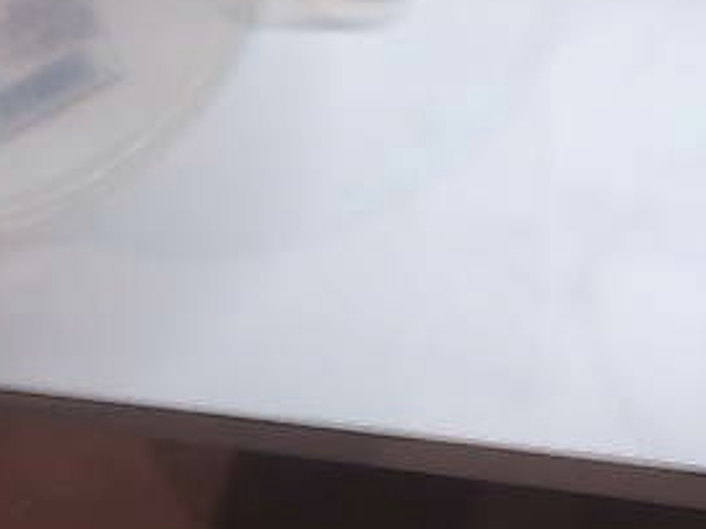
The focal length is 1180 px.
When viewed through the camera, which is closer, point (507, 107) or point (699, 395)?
point (699, 395)

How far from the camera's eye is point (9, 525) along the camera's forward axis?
1159mm

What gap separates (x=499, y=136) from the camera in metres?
0.273

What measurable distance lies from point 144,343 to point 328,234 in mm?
48

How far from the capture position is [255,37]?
12.08 inches

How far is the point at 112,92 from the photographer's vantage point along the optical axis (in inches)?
12.21

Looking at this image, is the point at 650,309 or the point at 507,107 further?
the point at 507,107

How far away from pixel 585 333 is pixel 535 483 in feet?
0.108

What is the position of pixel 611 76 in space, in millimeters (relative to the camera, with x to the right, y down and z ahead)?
(60, -44, 272)

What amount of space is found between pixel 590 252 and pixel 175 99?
11.6cm

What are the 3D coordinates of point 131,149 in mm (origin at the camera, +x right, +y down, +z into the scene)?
(-54, -29, 300)

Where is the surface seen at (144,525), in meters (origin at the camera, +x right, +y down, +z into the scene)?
(-0.191, 0.241, 1.118)

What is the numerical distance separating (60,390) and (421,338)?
3.24 inches

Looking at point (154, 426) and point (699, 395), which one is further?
point (154, 426)

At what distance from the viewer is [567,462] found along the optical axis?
9.23 inches

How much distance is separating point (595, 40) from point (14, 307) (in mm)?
151

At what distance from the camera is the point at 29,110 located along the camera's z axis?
31.4 cm

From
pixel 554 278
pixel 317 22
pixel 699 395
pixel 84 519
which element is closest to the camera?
pixel 699 395

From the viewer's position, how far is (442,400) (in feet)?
0.805

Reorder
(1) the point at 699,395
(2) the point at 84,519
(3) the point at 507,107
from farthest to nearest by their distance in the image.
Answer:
1. (2) the point at 84,519
2. (3) the point at 507,107
3. (1) the point at 699,395

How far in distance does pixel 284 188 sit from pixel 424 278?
0.144 ft

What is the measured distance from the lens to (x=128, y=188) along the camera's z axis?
295 mm

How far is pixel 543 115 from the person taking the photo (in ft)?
0.892
